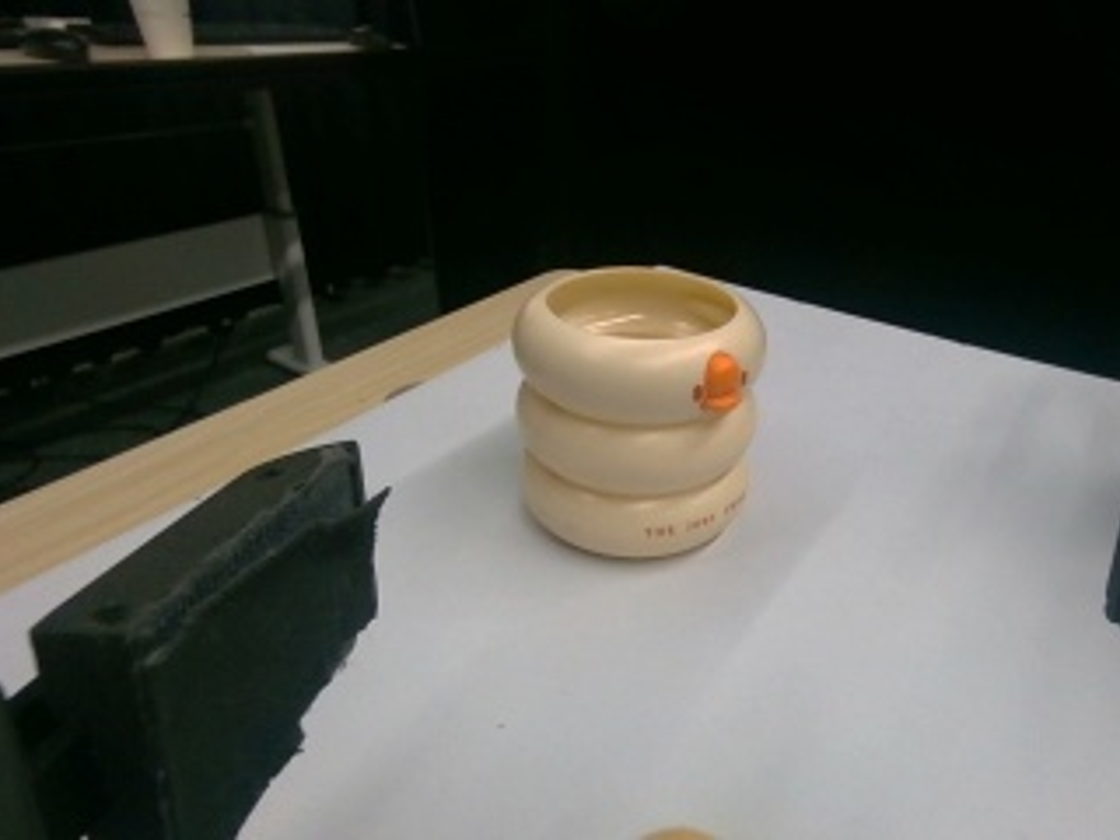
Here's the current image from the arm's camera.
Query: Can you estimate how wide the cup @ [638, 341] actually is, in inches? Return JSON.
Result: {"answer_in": 3.8}
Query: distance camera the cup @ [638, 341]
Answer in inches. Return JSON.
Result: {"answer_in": 10.8}
